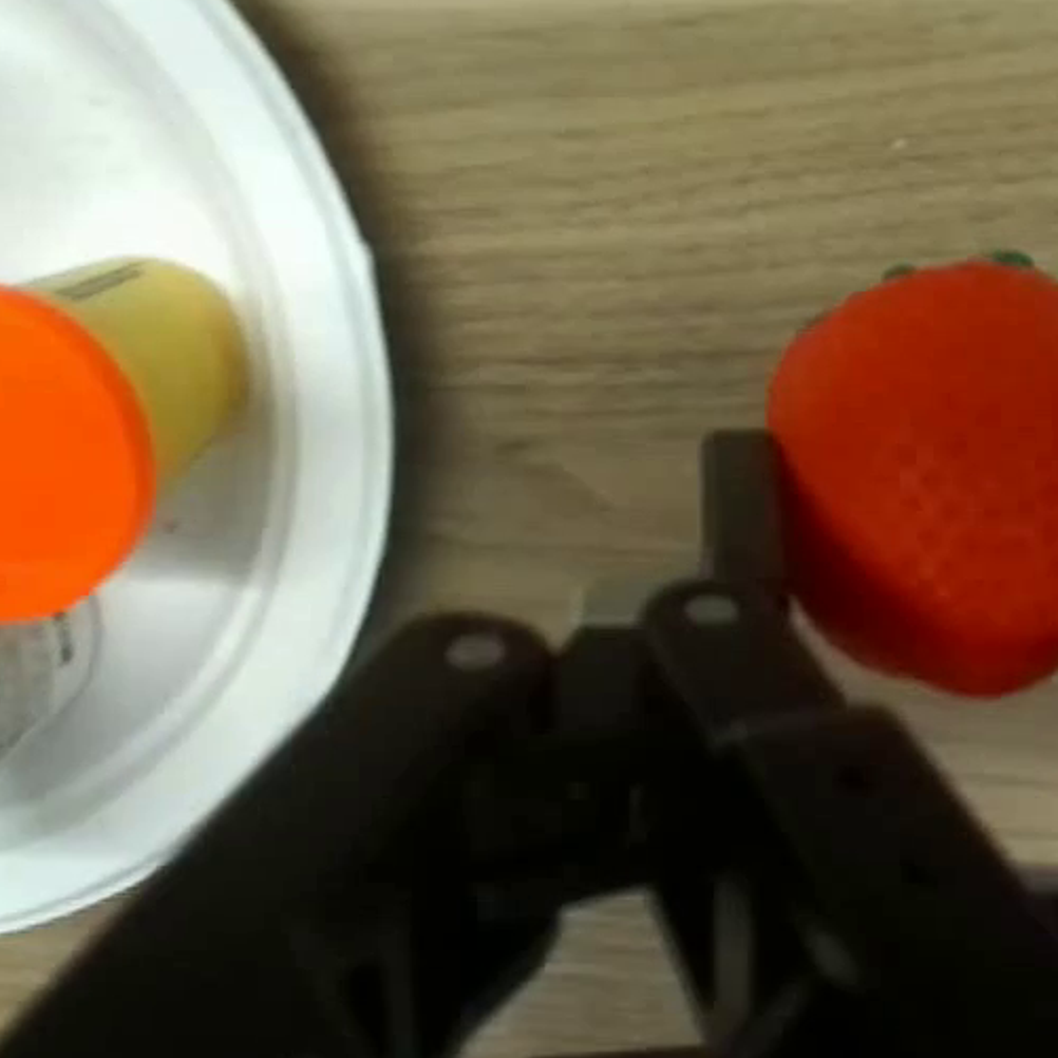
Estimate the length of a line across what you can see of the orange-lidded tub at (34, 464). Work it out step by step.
Physical size ≈ 4.9 cm
Opposite edges: (12, 287), (54, 616)
Apparent size = √((54 - 12)² + (616 - 287)²) = 332 px
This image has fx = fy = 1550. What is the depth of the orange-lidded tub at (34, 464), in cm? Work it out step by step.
Depth = focal length · physical size / apparent size = 1550 · 4.9 / 332 = 22.9 cm
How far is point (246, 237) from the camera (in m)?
0.26
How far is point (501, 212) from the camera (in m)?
0.27
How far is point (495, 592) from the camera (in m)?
0.28
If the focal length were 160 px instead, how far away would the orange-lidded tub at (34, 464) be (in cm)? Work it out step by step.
Depth = focal length · physical size / apparent size = 160 · 4.9 / 332 = 2.4 cm
